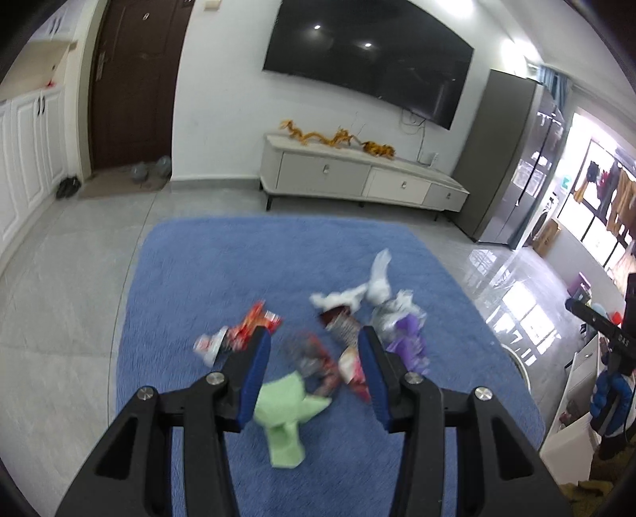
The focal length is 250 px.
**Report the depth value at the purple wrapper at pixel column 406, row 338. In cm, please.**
The depth is 26.4 centimeters.

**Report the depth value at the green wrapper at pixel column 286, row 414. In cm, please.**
The depth is 19.2 centimeters.

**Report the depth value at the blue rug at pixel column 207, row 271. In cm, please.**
The depth is 33.6 centimeters.

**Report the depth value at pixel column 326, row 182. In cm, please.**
The depth is 143.0 centimeters.

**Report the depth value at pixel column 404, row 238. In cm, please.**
The depth is 54.8 centimeters.

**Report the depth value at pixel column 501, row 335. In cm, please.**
The depth is 110.6 centimeters.

